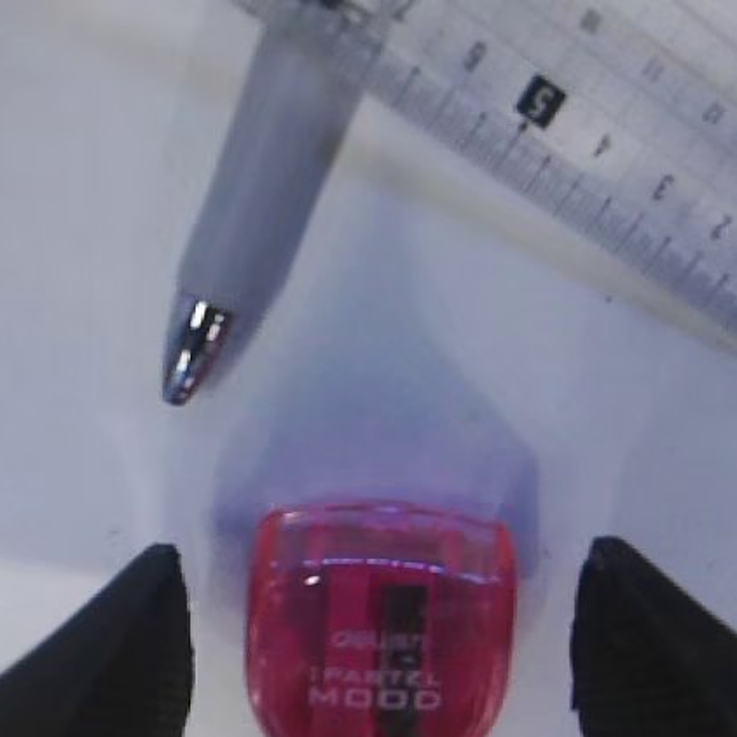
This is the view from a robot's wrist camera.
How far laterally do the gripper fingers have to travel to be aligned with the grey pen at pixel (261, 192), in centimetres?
1.4 centimetres to the left, more or less.

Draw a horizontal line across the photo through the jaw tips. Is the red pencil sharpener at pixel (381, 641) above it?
No.

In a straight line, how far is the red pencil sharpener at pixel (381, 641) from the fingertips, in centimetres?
1.1 centimetres in a straight line.

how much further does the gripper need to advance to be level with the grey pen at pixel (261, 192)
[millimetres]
The grey pen at pixel (261, 192): 10 millimetres.

